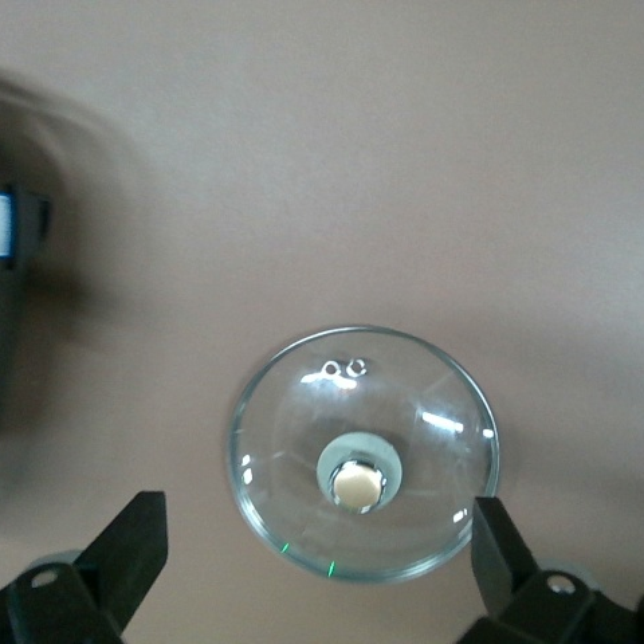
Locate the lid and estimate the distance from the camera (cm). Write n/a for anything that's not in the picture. (362, 450), 43 centimetres
